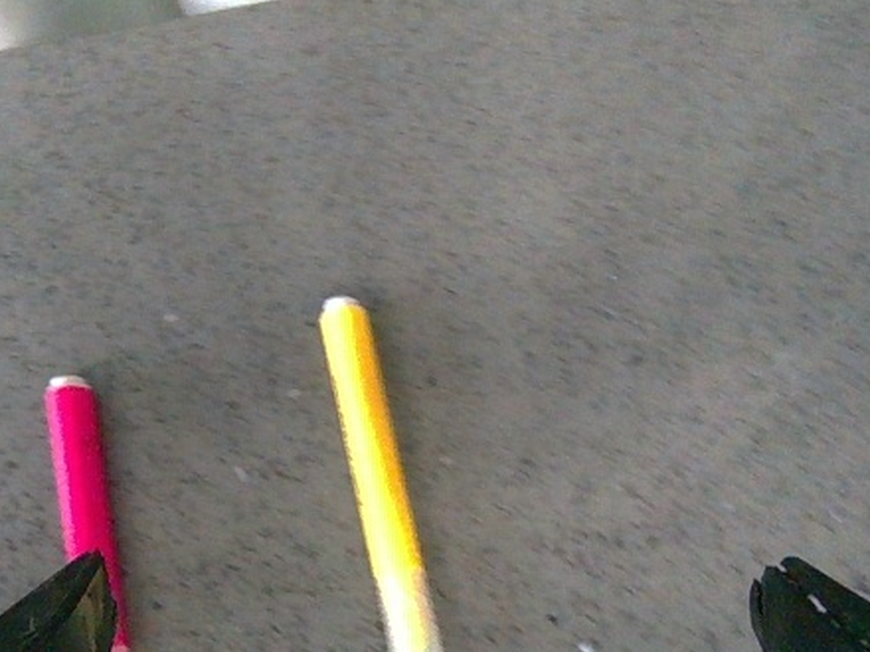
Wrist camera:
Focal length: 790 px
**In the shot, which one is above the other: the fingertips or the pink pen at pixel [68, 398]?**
the pink pen at pixel [68, 398]

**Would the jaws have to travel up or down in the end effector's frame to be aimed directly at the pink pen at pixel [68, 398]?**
down

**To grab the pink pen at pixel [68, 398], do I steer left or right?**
left

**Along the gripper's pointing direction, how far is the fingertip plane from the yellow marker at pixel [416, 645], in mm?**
99

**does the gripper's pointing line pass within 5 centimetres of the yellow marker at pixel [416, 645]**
no

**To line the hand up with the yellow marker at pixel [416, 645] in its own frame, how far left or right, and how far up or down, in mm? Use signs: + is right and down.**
10, 119

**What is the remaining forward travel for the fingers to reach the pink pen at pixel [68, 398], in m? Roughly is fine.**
0.17

